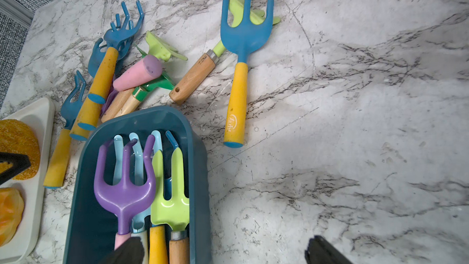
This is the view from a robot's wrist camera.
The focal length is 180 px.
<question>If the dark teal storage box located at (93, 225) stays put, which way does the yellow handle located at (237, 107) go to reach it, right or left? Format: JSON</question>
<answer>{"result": "left"}</answer>
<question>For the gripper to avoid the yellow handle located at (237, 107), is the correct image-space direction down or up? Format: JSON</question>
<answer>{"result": "down"}</answer>
